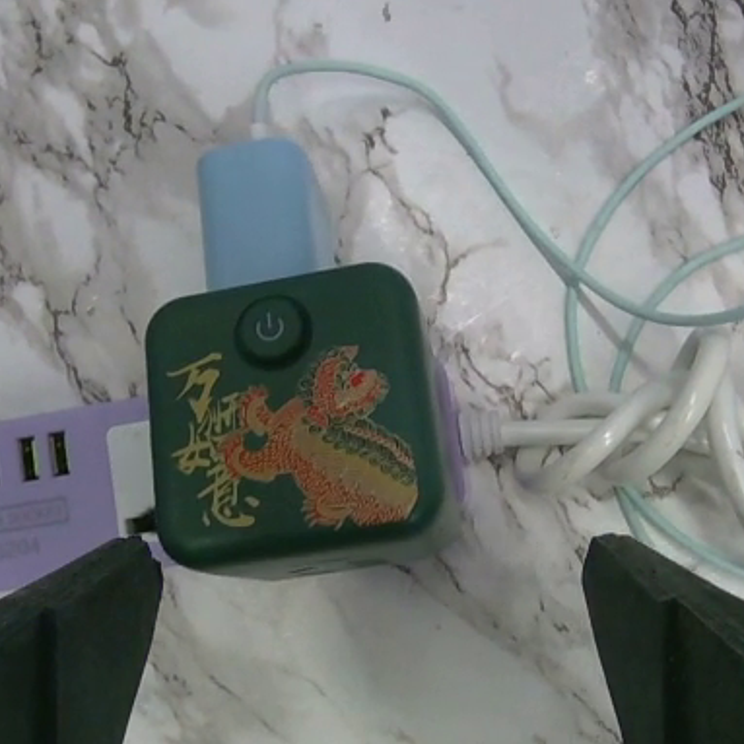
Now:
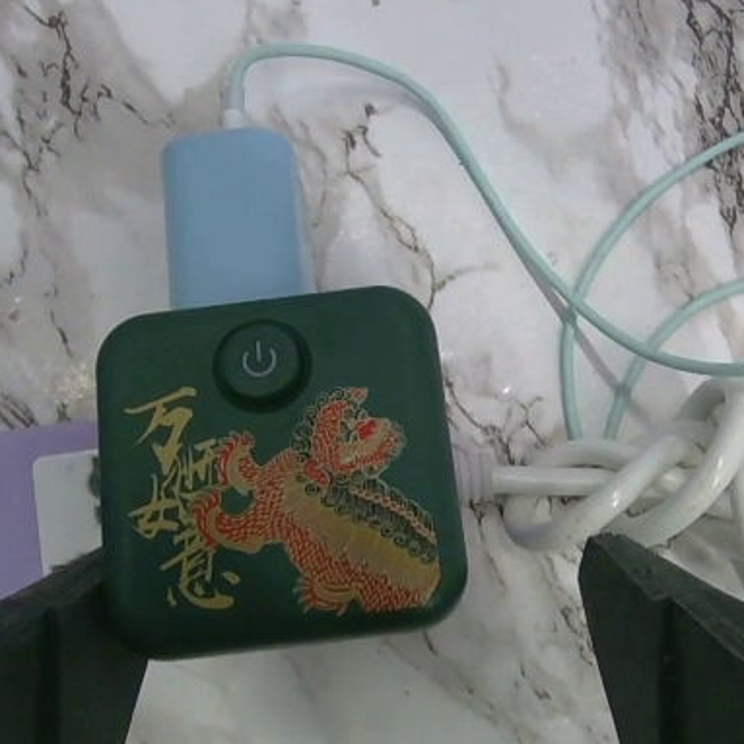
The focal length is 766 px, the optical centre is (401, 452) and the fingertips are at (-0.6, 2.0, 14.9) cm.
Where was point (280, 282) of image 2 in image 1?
[297, 266]
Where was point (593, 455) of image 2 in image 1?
[589, 406]
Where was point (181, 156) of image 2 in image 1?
[211, 166]
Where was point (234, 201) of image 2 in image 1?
[261, 195]
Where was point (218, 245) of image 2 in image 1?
[247, 234]
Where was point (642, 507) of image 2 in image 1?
[629, 449]
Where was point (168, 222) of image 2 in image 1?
[203, 222]
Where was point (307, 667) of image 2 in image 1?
[348, 605]
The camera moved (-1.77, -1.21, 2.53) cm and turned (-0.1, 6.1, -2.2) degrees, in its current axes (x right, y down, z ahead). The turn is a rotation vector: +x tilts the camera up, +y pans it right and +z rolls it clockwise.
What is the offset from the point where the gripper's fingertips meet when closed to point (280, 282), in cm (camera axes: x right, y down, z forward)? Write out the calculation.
Same point in image 1: (297, 266)
Lens distortion: small
With the camera's turn undone = (297, 266) rotated by (0.1, -6.1, 2.2) degrees = (220, 255)
Parallax in x = 220 - 280 = -60 px
Pixels from centre = 220 - 401 = -181 px
Depth = (focal length * move right - pixels from centre * move ahead) / parallax = (766 * (-1.77) - (-181) * 2.53) / (-60) = (-1355.82 - (-457.93)) / (-60) = -897.89 / (-60) = 15.0 cm
Right of the camera = (x - centre x) * depth / focal length = (280 - 401) * 15.0 / 766 = -2.4 cm
Down from the camera = (y - centre y) * depth / focal length = (282 - 452) * 15.0 / 766 = -3.3 cm
From the fingertips = (right, down, depth) - fingertips = (-2.4, -3.3, 15.0) - (-0.6, 2.0, 14.9) = (-1.8, -5.3, 0.1) cm
Would the fingertips close on that exact spot? no
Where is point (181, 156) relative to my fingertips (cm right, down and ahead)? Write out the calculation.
Same point in image 1: (211, 166)
Lens distortion: small
With the camera's turn undone = (211, 166) rotated by (0.1, -6.1, 2.2) degrees = (133, 146)
Parallax in x = 133 - 181 = -48 px
Pixels from centre = 133 - 401 = -268 px
Depth = (focal length * move right - pixels from centre * move ahead) / parallax = (766 * (-1.77) - (-268) * 2.53) / (-48) = (-1355.82 - (-678.04)) / (-48) = -677.78 / (-48) = 14.1 cm
Right of the camera = (x - centre x) * depth / focal length = (181 - 401) * 14.1 / 766 = -4.0 cm
Down from the camera = (y - centre y) * depth / focal length = (156 - 452) * 14.1 / 766 = -5.4 cm
From the fingertips = (right, down, depth) - fingertips = (-4.0, -5.4, 14.1) - (-0.6, 2.0, 14.9) = (-3.4, -7.4, -0.8) cm
Would the fingertips close on that exact spot? no
